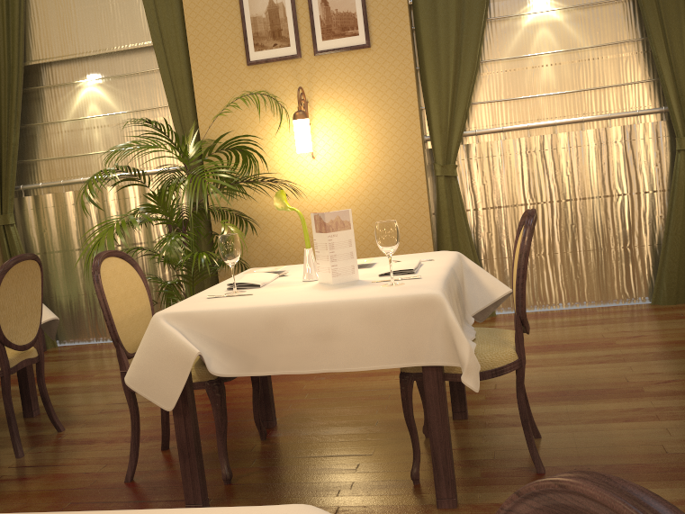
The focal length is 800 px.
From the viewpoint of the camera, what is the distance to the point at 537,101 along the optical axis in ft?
18.7

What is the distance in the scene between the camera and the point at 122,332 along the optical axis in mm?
3299

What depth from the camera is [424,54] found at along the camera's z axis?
5609 mm

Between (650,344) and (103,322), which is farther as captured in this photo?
(103,322)

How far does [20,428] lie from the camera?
14.0 feet

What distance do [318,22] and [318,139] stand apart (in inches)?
32.7

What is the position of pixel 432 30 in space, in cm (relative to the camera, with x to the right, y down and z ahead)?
(63, -159, 556)

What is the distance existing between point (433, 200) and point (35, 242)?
329cm

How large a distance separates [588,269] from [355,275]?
3.17 metres

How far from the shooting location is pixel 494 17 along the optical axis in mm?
5627

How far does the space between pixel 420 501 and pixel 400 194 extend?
3209 mm

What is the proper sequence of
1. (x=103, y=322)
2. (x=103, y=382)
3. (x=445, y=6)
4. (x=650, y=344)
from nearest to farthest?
(x=650, y=344)
(x=103, y=382)
(x=445, y=6)
(x=103, y=322)

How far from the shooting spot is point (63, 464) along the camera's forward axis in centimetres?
363

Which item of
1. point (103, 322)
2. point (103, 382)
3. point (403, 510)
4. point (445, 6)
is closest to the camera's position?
point (403, 510)

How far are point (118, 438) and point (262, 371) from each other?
1.51 m

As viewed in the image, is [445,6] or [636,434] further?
[445,6]

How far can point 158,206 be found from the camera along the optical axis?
5.25 m

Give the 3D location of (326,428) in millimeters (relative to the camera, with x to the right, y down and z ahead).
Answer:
(-76, 794, 3722)

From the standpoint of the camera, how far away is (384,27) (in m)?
5.61

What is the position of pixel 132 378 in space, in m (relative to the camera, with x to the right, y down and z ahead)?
(-0.74, 0.43, 2.83)

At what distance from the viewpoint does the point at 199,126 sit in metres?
5.97

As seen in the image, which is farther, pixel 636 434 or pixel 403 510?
pixel 636 434

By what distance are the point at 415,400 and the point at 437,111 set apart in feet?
7.90
